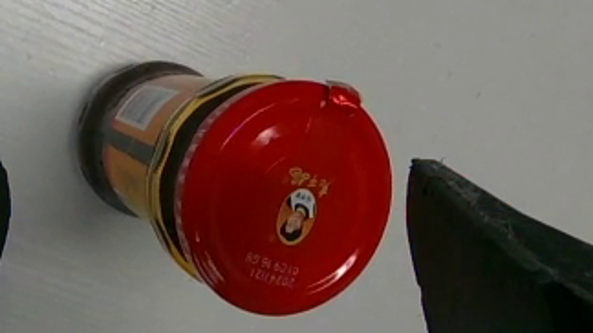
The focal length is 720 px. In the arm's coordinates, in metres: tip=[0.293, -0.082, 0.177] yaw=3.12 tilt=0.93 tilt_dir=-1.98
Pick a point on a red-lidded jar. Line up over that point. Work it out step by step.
Red-lidded jar: pixel (257, 172)
Spot straight below the gripper: (36, 116)
Gap right in the picture: about 0.029 m
Gap up in the picture: about -0.006 m
Picture right, in the arm's axes = (cos(yaw), sin(yaw)) = (cos(3.12), sin(3.12)) = (-1.000, 0.022)
Picture up, in the arm's axes = (-sin(yaw), cos(yaw)) = (-0.022, -1.000)
Move = gap right * picture right + gap up * picture up = 0.029 * (-1.000, 0.022) + (-0.006) * (-0.022, -1.000) = (-0.029, 0.007) m
Goal = tip + move = (0.293, -0.082) + (-0.029, 0.007) = (0.264, -0.075) m
Distance to move = sqrt((-0.029)^2 + 0.007^2) = 0.030 m
Lined up before the move (within 0.02 m)? 0.030 >= 0.02, so no
